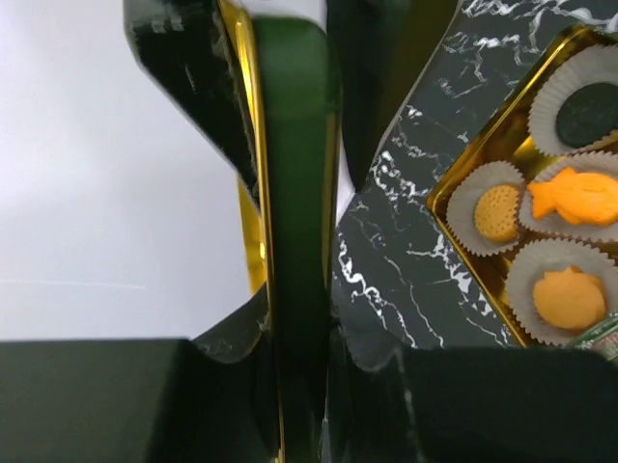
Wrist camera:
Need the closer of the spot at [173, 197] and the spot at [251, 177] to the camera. the spot at [251, 177]
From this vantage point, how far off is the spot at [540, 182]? 11 inches
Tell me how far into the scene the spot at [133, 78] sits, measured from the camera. 17 inches
